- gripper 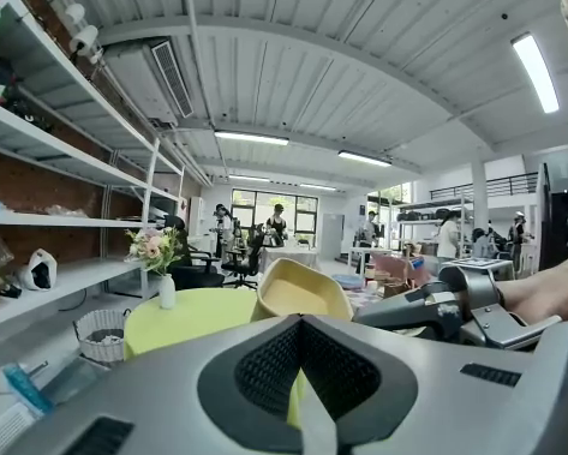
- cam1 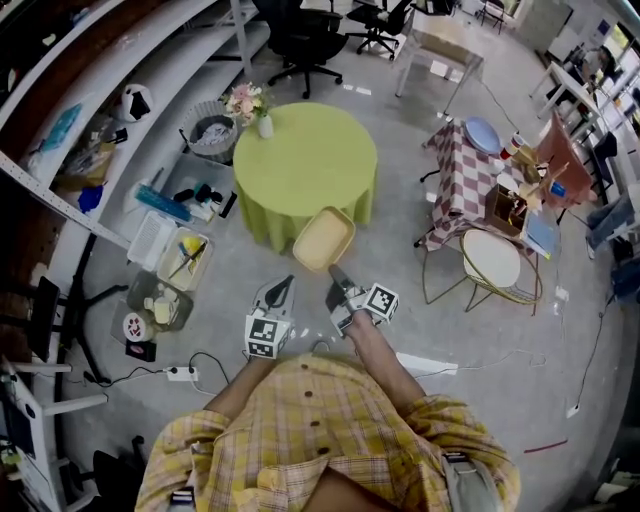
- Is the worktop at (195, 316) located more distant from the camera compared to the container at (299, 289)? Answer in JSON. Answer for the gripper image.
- {"value": true}
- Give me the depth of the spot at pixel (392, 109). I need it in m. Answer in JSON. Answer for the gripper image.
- {"value_m": 2.27}
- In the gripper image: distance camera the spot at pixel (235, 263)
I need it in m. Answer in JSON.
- {"value_m": 2.82}
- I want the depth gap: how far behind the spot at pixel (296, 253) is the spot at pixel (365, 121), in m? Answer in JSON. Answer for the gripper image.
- {"value_m": 0.51}
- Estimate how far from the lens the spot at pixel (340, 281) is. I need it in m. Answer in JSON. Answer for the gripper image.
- {"value_m": 1.24}
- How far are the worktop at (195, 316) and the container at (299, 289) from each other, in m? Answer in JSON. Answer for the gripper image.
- {"value_m": 0.51}
